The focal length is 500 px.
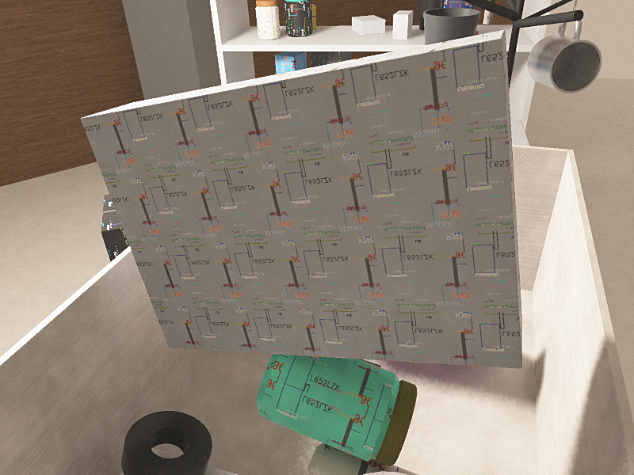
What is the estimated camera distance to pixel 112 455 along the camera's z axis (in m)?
0.47

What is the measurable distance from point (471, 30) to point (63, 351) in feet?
2.07

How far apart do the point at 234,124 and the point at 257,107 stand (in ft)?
0.07

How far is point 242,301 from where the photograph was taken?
0.38 meters

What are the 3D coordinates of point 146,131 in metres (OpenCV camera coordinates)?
(-0.119, -0.074, 0.344)

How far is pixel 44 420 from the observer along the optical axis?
0.38 m

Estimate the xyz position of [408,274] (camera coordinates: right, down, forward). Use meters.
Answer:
(0.059, 0.024, 0.321)

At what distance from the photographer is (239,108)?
0.31 m

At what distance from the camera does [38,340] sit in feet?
1.20

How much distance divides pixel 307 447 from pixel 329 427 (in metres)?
0.16

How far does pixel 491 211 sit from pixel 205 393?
0.43 m

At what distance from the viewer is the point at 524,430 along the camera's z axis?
52.7 centimetres

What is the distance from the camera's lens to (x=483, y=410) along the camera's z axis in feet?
1.80

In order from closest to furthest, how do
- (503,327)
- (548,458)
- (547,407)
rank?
(503,327)
(548,458)
(547,407)

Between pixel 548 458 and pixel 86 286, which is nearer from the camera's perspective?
pixel 86 286

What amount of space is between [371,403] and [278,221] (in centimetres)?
15.8

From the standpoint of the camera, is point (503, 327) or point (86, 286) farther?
point (86, 286)

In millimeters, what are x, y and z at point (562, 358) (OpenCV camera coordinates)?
(228, 112, 460)

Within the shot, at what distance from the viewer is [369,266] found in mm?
328

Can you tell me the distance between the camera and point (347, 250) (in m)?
0.33

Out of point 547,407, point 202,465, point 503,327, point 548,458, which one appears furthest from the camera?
point 547,407

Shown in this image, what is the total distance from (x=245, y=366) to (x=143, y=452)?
0.743 ft
